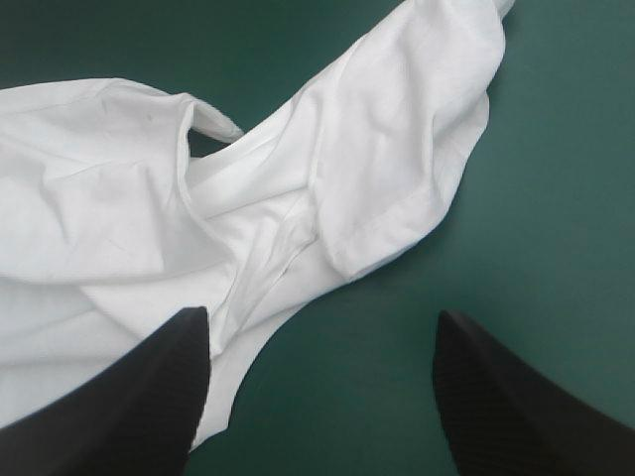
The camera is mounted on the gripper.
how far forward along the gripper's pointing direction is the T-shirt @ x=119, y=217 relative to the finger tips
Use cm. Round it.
I'd say 21 centimeters.
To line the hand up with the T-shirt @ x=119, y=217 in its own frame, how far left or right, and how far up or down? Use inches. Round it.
In the end effector's frame, pointing the fingers straight at the T-shirt @ x=119, y=217 calls for a shift of 5 inches to the left and 2 inches down.
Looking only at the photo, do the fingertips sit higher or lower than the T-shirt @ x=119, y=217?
The fingertips are lower in the photo.
